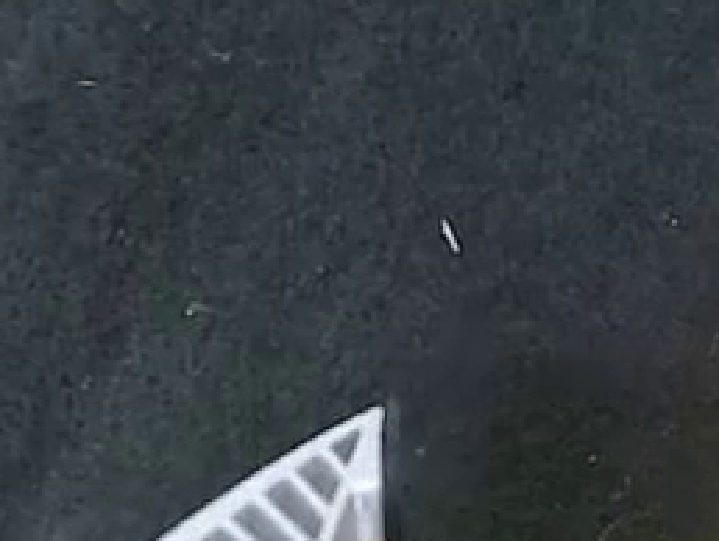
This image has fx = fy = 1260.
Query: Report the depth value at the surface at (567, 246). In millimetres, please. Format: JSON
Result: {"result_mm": 152}
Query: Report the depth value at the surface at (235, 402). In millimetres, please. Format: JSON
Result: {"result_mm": 151}
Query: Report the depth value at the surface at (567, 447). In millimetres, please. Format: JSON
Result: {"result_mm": 152}
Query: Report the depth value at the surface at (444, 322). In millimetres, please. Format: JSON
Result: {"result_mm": 152}
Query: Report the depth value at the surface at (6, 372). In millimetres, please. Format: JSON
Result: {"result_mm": 150}
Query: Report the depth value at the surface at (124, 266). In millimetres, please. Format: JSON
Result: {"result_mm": 151}
